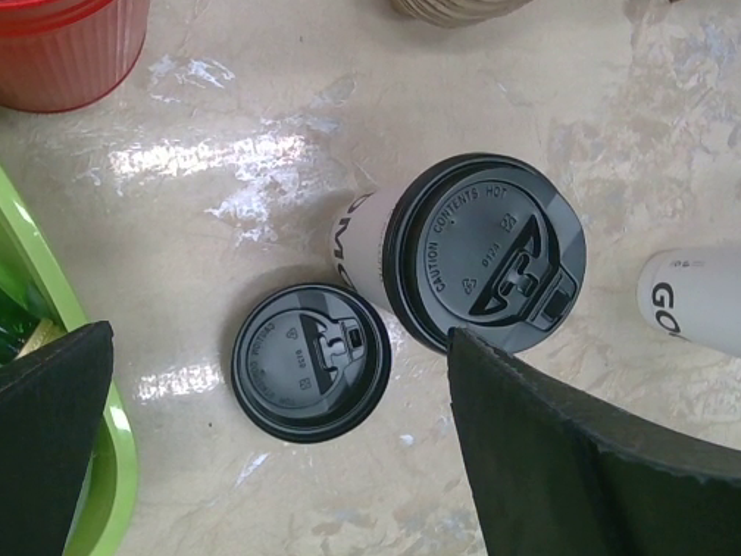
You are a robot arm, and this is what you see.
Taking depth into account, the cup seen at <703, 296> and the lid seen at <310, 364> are 260 millimetres apart.
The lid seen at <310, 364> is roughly 92 millimetres across.
